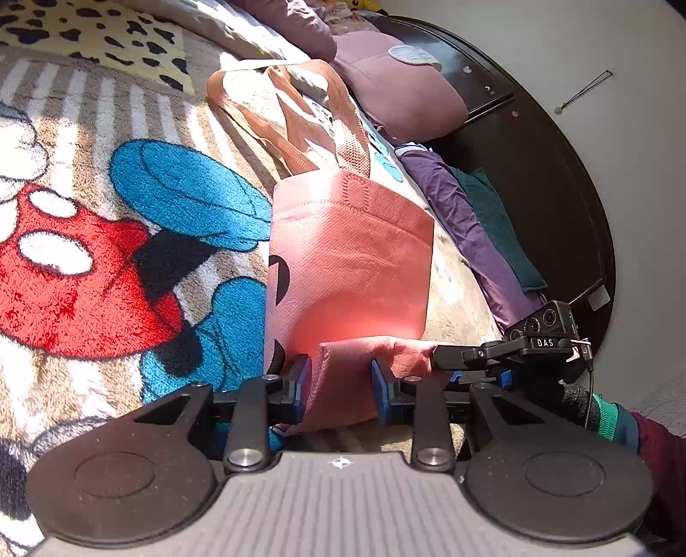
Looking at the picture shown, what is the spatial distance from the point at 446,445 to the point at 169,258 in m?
0.13

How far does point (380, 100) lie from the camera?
32.43 inches

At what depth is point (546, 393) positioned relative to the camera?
24.7cm

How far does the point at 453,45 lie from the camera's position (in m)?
1.06

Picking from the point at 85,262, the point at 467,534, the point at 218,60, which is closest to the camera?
the point at 467,534

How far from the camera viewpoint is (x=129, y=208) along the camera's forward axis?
12.4 cm

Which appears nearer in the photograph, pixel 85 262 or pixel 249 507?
pixel 249 507

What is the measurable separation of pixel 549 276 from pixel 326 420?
1053 mm

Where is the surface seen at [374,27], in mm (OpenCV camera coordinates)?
(155, -1142, 1080)

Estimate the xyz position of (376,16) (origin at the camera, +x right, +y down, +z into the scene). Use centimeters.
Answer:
(18.4, -134.6, 118.3)

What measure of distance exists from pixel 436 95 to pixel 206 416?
106.0 centimetres

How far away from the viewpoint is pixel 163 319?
0.12 m

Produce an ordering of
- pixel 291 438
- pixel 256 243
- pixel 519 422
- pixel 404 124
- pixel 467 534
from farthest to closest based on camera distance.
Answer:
pixel 404 124
pixel 256 243
pixel 291 438
pixel 519 422
pixel 467 534

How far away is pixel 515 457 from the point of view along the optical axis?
2.11 inches

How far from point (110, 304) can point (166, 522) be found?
9.0cm

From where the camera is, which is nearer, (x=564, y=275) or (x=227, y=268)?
(x=227, y=268)

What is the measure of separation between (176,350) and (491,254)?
76.2cm

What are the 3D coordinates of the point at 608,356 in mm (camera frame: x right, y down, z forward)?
(1032, 276, 887)

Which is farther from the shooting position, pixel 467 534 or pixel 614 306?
pixel 614 306

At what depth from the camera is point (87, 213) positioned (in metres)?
0.10

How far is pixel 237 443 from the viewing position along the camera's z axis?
0.07m

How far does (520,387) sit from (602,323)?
102.5cm

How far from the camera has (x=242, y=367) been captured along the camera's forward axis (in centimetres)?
13.5
